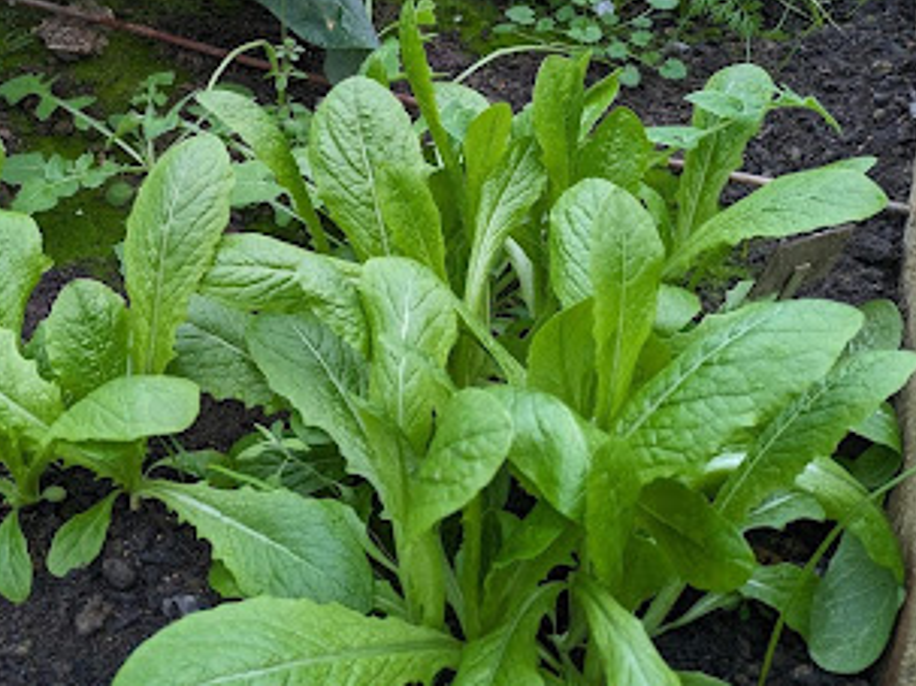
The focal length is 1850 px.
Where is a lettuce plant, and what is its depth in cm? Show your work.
Location: (548, 394)
Endpoints: (191, 370), (893, 436)
Apparent size = √((893 - 191)² + (436 - 370)²) = 705 px
Real size ≈ 39.2 cm
Depth = focal length × real size / apparent size = 1850 × 39.2 / 705 = 102.9 cm
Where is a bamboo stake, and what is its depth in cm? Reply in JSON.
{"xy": [194, 43], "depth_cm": 150.9}
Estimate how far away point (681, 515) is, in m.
0.988
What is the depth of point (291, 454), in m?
1.109
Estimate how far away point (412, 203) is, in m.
1.120
